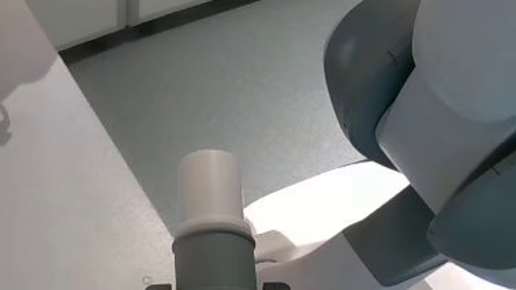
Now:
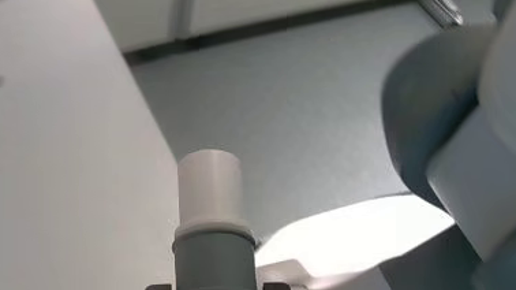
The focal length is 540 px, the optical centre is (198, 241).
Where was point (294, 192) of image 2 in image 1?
[258, 169]
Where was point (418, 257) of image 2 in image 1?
[380, 221]
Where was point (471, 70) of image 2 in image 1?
[406, 31]
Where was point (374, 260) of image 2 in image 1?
[339, 228]
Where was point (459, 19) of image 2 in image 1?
out of view
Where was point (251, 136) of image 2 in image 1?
[211, 117]
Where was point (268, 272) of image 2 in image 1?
hidden
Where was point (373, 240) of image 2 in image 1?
[338, 208]
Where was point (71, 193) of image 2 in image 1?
[12, 190]
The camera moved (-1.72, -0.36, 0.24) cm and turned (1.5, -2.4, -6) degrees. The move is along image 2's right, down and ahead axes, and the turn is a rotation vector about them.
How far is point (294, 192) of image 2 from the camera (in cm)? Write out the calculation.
Same point in image 1: (258, 169)
Lens distortion: small
Without the rotation = (258, 169) rotated by (-1.5, 2.4, 6) degrees = (287, 191)
Parallax in x = 287 - 294 = -7 px, too small to triangulate
Depth by eye ~ 152.2 cm
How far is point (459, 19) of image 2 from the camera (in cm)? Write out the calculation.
Same point in image 1: out of view, so can't triangulate
Depth by eye ~ 205.3 cm
